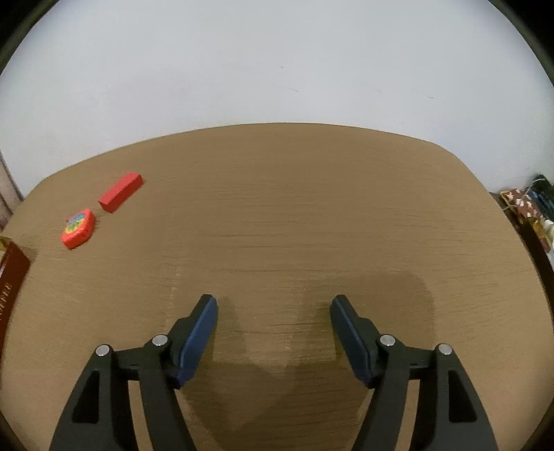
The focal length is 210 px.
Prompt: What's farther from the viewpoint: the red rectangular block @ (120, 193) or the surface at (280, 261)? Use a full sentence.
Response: Of the red rectangular block @ (120, 193) and the surface at (280, 261), the one with the larger depth is the red rectangular block @ (120, 193).

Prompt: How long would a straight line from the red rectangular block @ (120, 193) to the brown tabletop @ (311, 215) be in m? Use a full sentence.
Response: The segment joining the red rectangular block @ (120, 193) and the brown tabletop @ (311, 215) has a length of 0.252 metres.

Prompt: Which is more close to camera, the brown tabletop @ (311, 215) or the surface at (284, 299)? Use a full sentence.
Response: Of the brown tabletop @ (311, 215) and the surface at (284, 299), the one in front from the camera's view is the surface at (284, 299).

